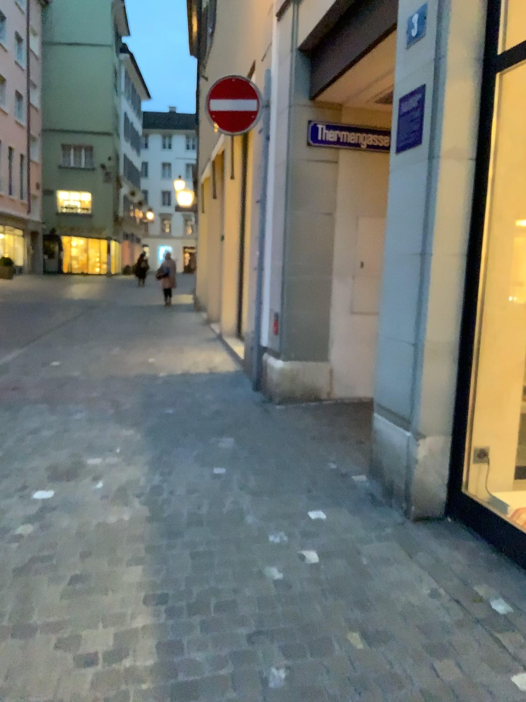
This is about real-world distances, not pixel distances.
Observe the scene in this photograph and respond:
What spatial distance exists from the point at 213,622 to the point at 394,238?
2.01 m

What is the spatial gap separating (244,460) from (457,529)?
4.70 ft

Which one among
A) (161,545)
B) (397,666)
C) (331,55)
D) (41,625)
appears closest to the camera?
(397,666)

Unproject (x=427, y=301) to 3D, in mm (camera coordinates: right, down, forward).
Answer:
(796, -200, 2828)

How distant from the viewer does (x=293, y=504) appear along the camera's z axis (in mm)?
3125

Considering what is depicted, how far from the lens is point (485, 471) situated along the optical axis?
2969mm

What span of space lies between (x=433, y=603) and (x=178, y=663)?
98 centimetres

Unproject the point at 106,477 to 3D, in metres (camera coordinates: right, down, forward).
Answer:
(-0.91, 0.79, 3.46)

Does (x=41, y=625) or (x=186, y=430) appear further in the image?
(x=186, y=430)

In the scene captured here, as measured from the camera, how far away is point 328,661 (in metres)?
1.90

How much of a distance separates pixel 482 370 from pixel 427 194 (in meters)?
0.90

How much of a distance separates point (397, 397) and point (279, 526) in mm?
912

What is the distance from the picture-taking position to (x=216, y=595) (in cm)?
226

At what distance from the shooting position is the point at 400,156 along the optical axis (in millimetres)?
3006

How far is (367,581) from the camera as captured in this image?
2.38 m

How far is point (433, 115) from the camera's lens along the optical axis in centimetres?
276

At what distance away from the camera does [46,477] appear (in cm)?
345

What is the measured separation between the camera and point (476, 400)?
2.93 meters

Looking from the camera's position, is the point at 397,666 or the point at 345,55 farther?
the point at 345,55

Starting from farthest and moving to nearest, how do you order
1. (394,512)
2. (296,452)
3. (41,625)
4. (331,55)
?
(331,55) > (296,452) > (394,512) > (41,625)

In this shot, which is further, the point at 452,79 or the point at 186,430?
the point at 186,430

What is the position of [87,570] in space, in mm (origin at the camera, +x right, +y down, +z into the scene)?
(-718, 934, 2422)

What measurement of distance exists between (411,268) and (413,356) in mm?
452
